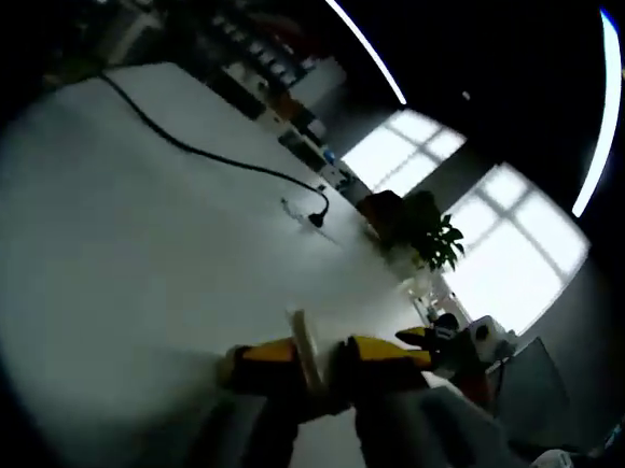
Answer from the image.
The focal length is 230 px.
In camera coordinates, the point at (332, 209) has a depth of 786mm.
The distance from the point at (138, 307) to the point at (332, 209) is 721mm.
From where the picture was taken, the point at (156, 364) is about 84mm away.
